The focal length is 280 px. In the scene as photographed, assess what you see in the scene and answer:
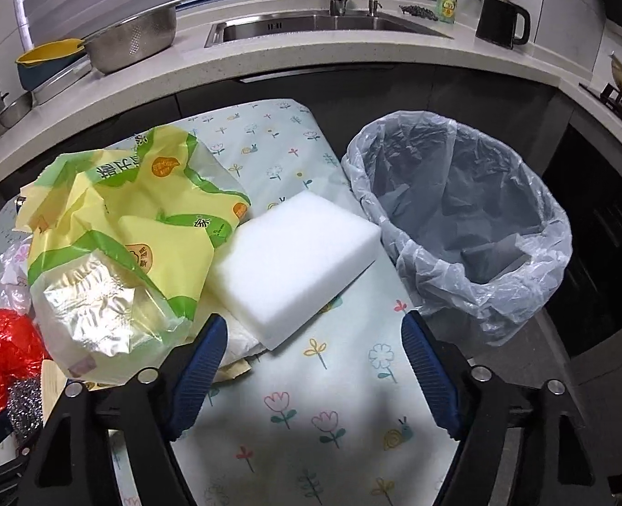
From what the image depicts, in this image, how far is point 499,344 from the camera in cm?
22.6

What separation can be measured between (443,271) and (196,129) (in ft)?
1.114

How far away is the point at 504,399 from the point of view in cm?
5.7

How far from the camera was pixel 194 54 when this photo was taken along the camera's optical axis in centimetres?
39.2

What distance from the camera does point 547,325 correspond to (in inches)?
32.10

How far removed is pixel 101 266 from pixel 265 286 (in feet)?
0.265

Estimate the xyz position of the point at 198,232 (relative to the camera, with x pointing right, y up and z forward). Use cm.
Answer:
(-5.3, 0.9, 12.7)

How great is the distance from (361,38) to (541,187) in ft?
1.264

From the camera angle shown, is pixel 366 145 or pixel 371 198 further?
pixel 366 145

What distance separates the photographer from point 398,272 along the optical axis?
208 mm

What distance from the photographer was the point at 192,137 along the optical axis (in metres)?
0.181

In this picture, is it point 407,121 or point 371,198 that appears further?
point 407,121

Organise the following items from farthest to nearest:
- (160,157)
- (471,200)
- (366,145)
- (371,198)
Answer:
1. (471,200)
2. (366,145)
3. (371,198)
4. (160,157)

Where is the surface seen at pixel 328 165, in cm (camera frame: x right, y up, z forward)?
(1.7, 8.6, 27.0)

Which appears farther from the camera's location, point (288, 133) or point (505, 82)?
point (505, 82)

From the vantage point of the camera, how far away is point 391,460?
12.7 centimetres

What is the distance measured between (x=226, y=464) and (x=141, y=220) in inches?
5.58

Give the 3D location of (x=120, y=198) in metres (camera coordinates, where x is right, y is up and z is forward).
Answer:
(-0.093, 0.026, 0.115)

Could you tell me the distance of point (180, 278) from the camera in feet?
0.348

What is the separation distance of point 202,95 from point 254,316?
423mm

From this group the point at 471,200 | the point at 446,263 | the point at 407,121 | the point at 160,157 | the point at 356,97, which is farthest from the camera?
the point at 356,97

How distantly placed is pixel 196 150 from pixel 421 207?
0.337 metres

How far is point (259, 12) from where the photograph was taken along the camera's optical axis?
0.675 metres
